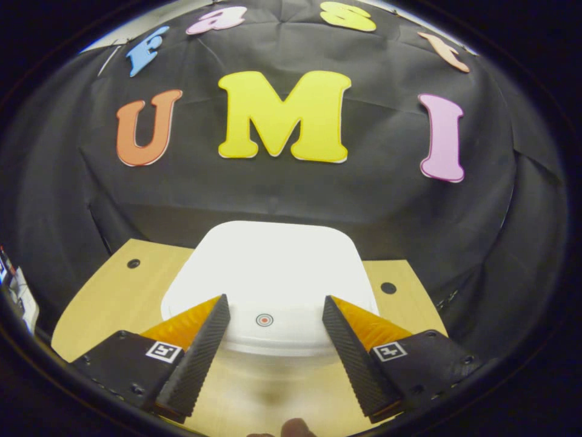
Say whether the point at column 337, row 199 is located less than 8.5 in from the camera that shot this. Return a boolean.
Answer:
False
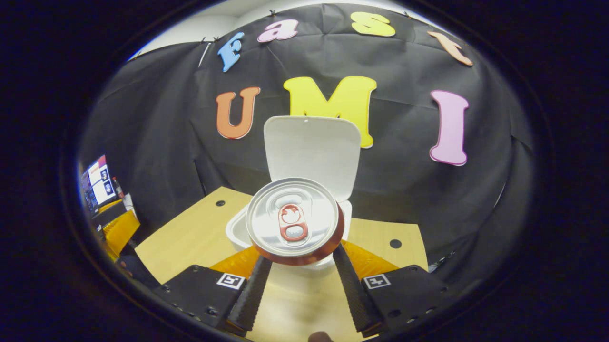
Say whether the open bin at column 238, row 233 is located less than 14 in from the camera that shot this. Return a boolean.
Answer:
True
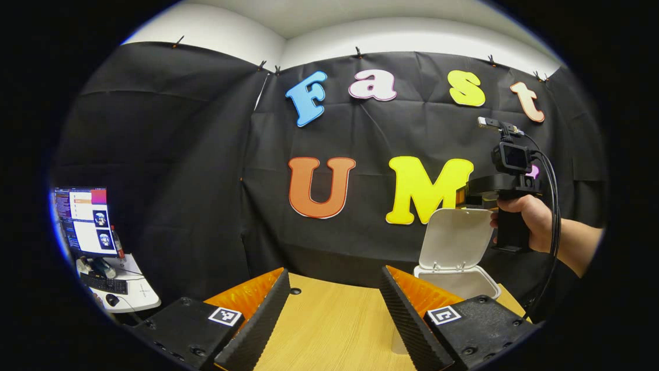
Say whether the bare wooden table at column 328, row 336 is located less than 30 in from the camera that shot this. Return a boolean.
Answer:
True
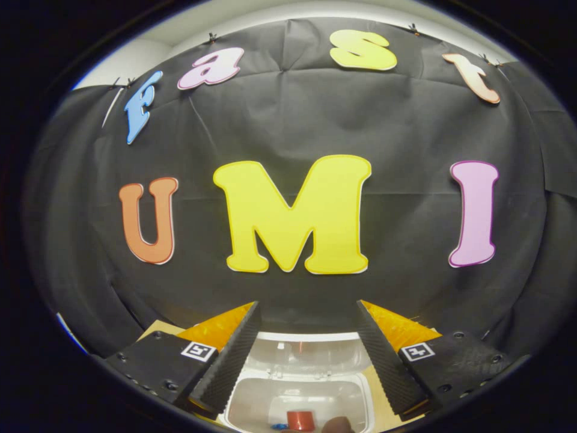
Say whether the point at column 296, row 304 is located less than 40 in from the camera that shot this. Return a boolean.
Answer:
True
